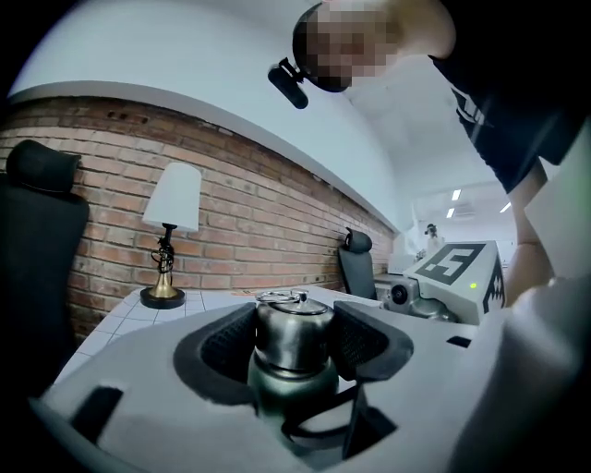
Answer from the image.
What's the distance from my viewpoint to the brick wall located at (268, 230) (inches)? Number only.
25.1
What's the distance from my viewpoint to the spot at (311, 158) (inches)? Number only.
26.3
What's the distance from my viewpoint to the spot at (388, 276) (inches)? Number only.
50.7
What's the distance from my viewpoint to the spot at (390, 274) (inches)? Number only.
57.4
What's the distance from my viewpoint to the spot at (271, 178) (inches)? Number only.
26.3
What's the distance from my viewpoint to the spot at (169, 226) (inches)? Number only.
11.5
